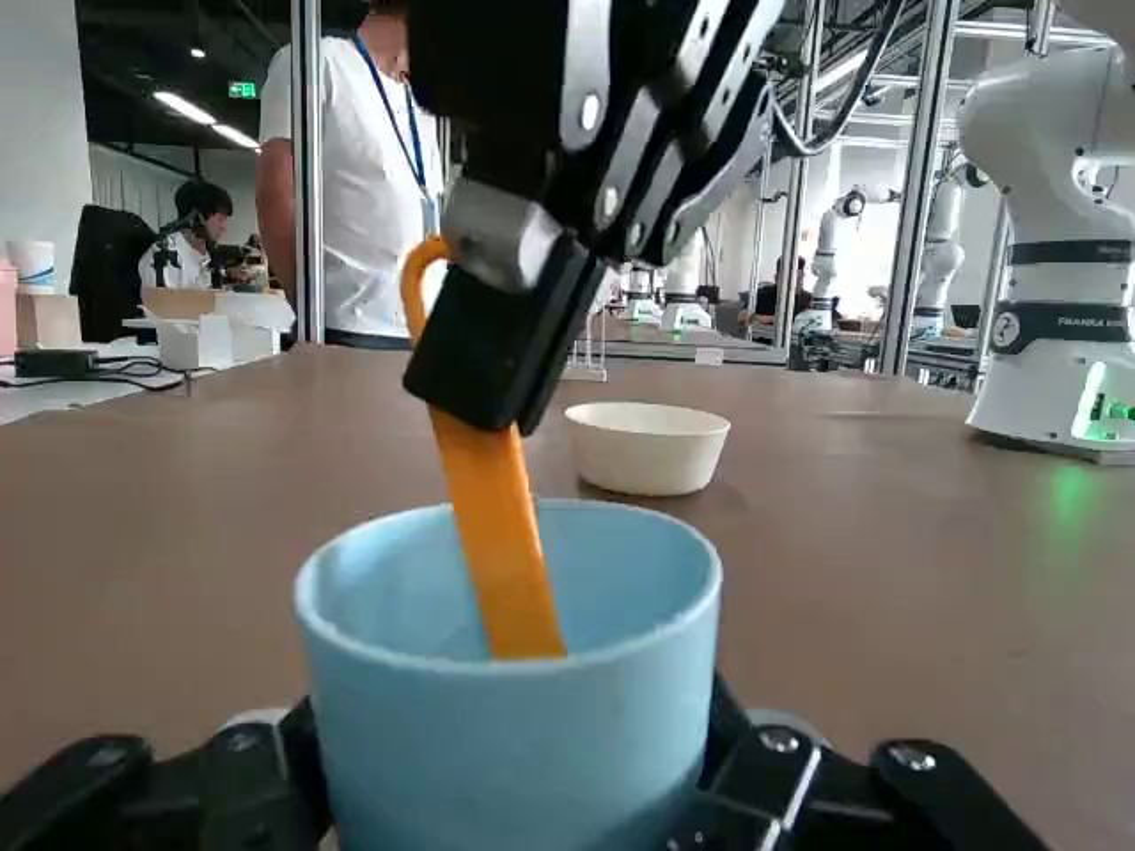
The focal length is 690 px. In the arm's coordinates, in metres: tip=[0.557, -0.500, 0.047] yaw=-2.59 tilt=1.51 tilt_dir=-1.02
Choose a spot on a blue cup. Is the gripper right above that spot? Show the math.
Blue cup: at (515, 701)
Where the gripper would land: (534, 658)
Offset right in the image ≈ 0.001 m
Offset up in the image ≈ -0.067 m
Image right, in the arm's axes = (cos(yaw), sin(yaw)) = (cos(-2.59), sin(-2.59)) = (-0.852, -0.524)
Image up, in the arm's axes = (-sin(yaw), cos(yaw)) = (0.524, -0.852)
Move = offset right × image right + offset up × image up = 0.001 × (-0.852, -0.524) + (-0.067) × (0.524, -0.852) = (-0.036, 0.057) m
Goal = tip + move = (0.557, -0.500) + (-0.036, 0.057) = (0.521, -0.443) m
Length of the move = √((-0.036)² + 0.057²) = 0.067 m
Lined up (within 0.02 m)? 0.067 ≥ 0.02, so no
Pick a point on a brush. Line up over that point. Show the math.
Brush: at (495, 530)
Where the gripper would land: (534, 658)
Offset right in the image ≈ -0.007 m
Offset up in the image ≈ -0.018 m (measured parallel to the ground, though from here the point appears above the landing spot)
Image right, in the arm's axes = (cos(yaw), sin(yaw)) = (cos(-2.59), sin(-2.59)) = (-0.852, -0.524)
Image up, in the arm's axes = (-sin(yaw), cos(yaw)) = (0.524, -0.852)
Move = offset right × image right + offset up × image up = -0.007 × (-0.852, -0.524) + (-0.018) × (0.524, -0.852) = (-0.003, 0.019) m
Goal = tip + move = (0.557, -0.500) + (-0.003, 0.019) = (0.554, -0.481) m
Length of the move = √((-0.003)² + 0.019²) = 0.019 m
Already lined up (within 0.02 m)? 0.019 < 0.02, so yes
